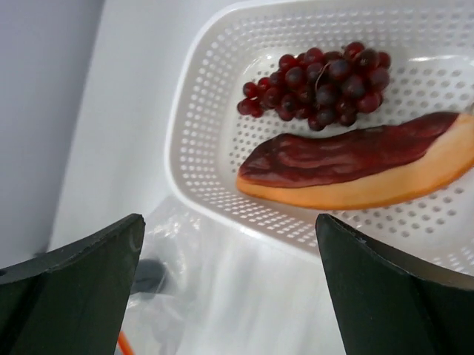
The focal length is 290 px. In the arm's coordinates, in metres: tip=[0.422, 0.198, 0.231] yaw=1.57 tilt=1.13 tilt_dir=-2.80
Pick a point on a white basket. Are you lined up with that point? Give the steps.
White basket: at (426, 35)
Spot straight below the gripper: (339, 222)
Error right in the picture ≈ 0.095 m
Error up in the picture ≈ 0.169 m
Picture right, in the arm's axes = (cos(yaw), sin(yaw)) = (cos(1.57), sin(1.57)) = (0.001, 1.000)
Picture up, in the arm's axes = (-sin(yaw), cos(yaw)) = (-1.000, 0.001)
Move = error right · picture right + error up · picture up = 0.095 · (0.001, 1.000) + 0.169 · (-1.000, 0.001) = (-0.169, 0.095) m
Target = tip + move = (0.422, 0.198) + (-0.169, 0.095) = (0.253, 0.293) m
Distance to move = √((-0.169)² + 0.095²) = 0.194 m
Lined up (within 0.02 m)? 0.194 ≥ 0.02, so no
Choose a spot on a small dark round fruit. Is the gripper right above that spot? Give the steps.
Small dark round fruit: at (295, 77)
Spot straight below the gripper: (339, 222)
Error right in the picture ≈ -0.019 m
Error up in the picture ≈ 0.145 m
Picture right, in the arm's axes = (cos(yaw), sin(yaw)) = (cos(1.57), sin(1.57)) = (0.001, 1.000)
Picture up, in the arm's axes = (-sin(yaw), cos(yaw)) = (-1.000, 0.001)
Move = error right · picture right + error up · picture up = -0.019 · (0.001, 1.000) + 0.145 · (-1.000, 0.001) = (-0.145, -0.019) m
Target = tip + move = (0.422, 0.198) + (-0.145, -0.019) = (0.277, 0.179) m
Distance to move = √((-0.145)² + (-0.019)²) = 0.146 m
Lined up (within 0.02 m)? 0.146 ≥ 0.02, so no
